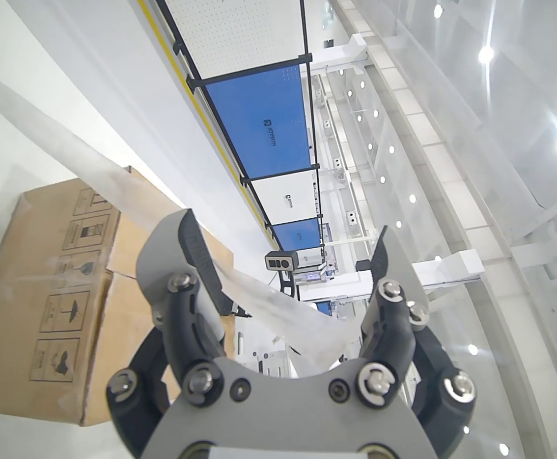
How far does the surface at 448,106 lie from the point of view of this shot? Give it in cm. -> 464.2 centimeters.
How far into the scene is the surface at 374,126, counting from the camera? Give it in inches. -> 253.6 inches.
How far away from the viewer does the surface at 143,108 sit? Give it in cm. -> 151.3 centimeters.
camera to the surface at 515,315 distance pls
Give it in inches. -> 149.4 inches.
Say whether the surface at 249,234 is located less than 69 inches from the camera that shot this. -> No.
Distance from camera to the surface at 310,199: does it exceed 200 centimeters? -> Yes.
